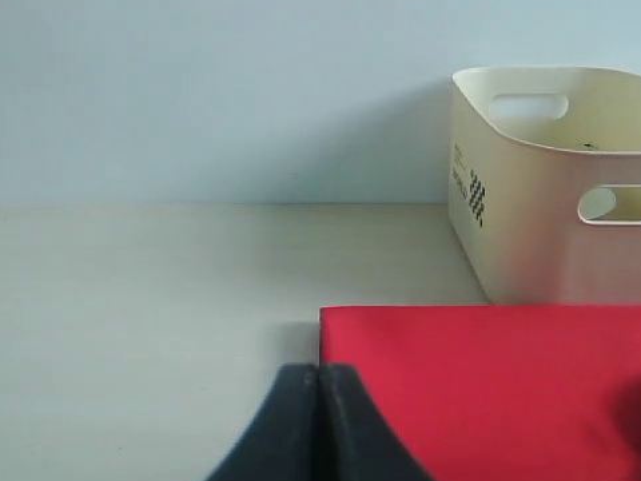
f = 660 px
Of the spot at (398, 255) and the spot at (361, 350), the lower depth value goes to the spot at (361, 350).
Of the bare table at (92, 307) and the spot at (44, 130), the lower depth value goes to the bare table at (92, 307).
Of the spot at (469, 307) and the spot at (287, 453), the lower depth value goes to the spot at (287, 453).
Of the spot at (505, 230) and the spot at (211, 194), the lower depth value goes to the spot at (505, 230).
